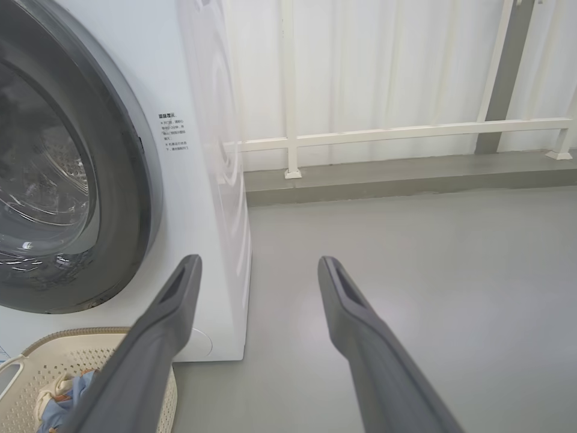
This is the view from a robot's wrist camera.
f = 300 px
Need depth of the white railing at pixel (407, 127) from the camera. about 135.0 cm
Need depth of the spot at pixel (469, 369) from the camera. about 58.8 cm
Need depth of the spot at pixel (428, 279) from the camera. about 82.6 cm
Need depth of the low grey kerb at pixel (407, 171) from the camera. about 134.2 cm
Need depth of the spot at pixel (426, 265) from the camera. about 87.8 cm
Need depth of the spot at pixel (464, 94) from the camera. about 131.2 cm
